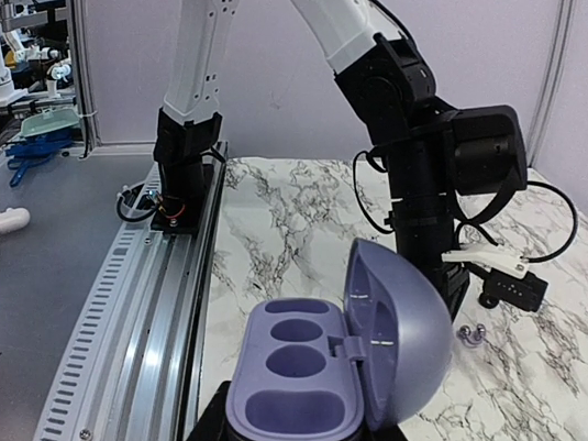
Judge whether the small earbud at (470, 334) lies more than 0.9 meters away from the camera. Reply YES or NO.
NO

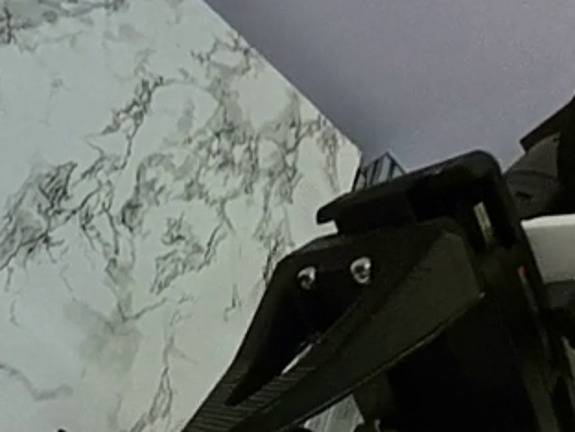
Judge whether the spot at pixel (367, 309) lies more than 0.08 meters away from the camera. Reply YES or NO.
YES

